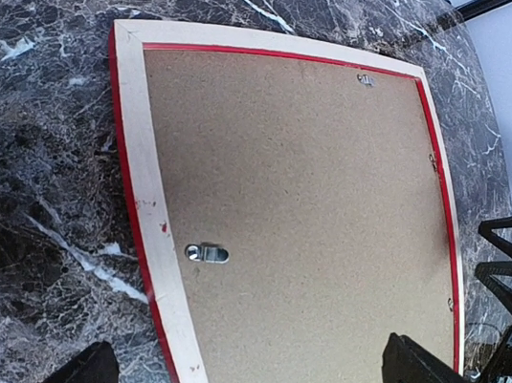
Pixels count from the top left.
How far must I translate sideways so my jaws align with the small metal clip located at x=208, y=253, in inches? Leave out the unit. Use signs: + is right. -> -0.9
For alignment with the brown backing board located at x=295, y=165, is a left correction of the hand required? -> no
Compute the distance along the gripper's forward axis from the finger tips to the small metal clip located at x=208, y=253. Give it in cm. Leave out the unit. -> 8.3
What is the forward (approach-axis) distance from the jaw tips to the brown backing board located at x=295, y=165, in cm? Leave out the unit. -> 13.9
